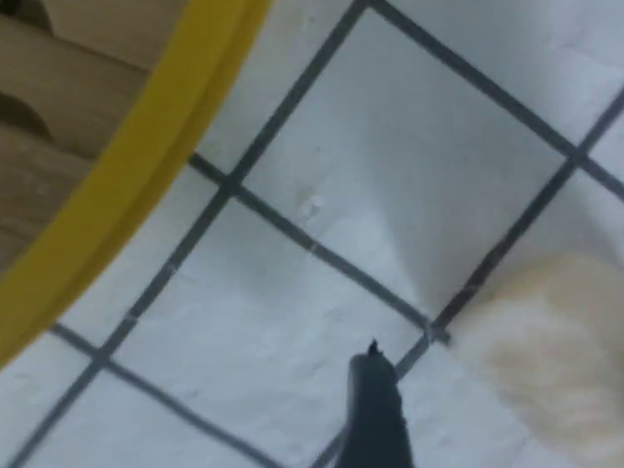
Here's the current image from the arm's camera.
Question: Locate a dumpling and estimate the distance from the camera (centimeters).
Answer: x=562, y=350, 14.6cm

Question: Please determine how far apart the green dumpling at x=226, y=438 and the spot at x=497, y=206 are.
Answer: This image doesn't seem to have a green dumpling in it.

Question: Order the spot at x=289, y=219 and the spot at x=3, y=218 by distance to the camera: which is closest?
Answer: The spot at x=3, y=218 is closest.

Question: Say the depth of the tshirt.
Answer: No tshirt in view, so I can't say.

